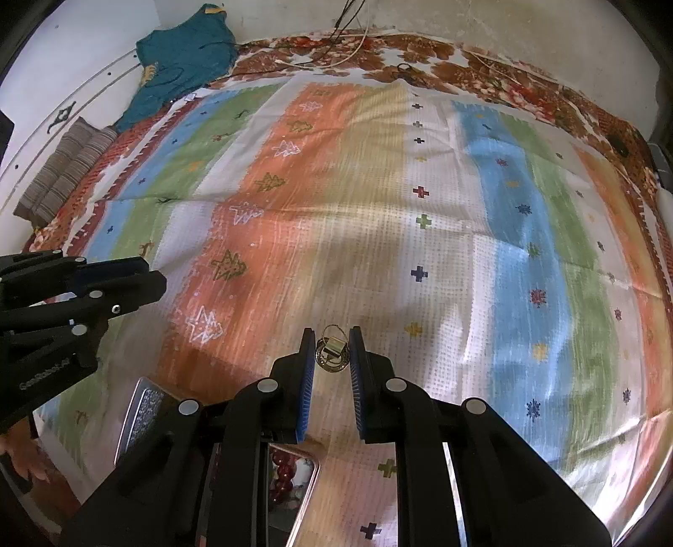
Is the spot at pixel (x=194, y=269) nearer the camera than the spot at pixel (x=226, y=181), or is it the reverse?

spot at pixel (x=194, y=269)

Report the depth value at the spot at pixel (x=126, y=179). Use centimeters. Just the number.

36.4

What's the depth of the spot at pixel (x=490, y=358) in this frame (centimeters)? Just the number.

19.6

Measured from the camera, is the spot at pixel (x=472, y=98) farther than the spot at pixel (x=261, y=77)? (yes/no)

No

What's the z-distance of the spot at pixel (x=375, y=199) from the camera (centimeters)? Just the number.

27.2

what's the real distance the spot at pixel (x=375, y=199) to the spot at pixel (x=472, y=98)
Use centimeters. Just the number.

45.2

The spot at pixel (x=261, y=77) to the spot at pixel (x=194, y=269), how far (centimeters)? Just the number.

58.1

